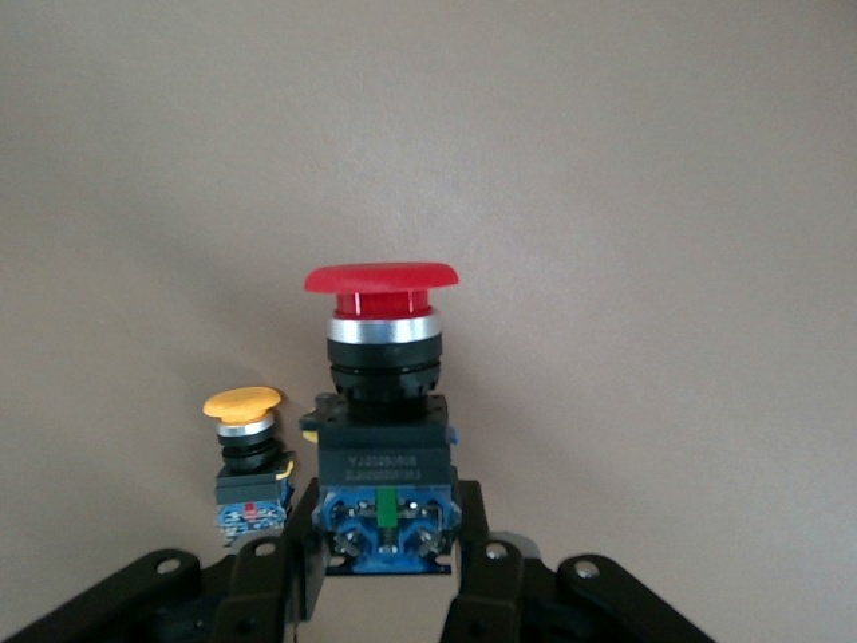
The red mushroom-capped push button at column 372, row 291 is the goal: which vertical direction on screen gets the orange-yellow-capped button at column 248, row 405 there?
up
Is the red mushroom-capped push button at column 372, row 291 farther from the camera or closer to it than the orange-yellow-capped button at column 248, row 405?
closer
